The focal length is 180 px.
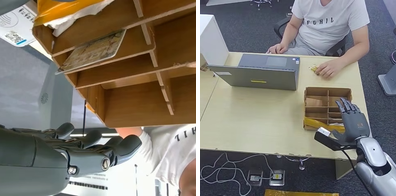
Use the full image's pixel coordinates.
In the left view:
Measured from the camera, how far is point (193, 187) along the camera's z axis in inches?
25.12

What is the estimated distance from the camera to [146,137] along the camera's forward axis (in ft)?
2.309

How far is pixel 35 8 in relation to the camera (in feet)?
0.661

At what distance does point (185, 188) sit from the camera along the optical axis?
652 millimetres
